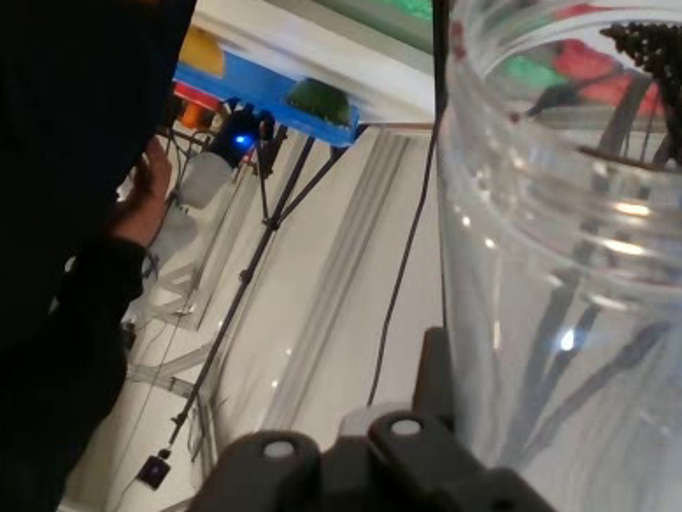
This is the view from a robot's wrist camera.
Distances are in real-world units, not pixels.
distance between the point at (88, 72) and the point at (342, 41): 48 cm
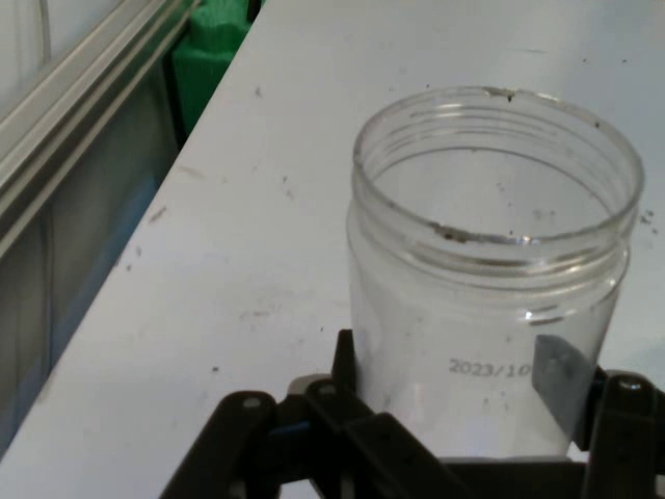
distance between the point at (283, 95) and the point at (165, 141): 49 cm
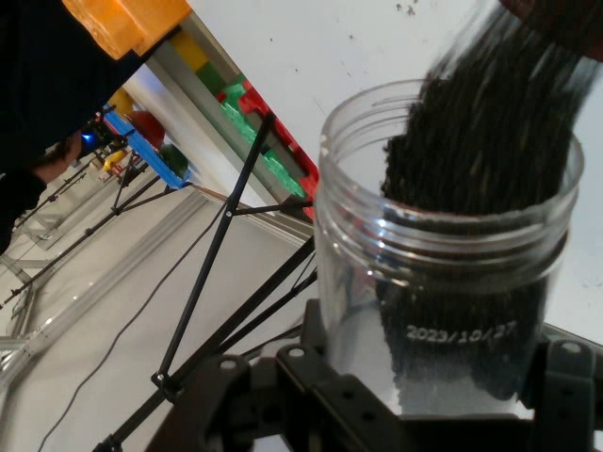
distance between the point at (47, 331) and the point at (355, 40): 289 cm
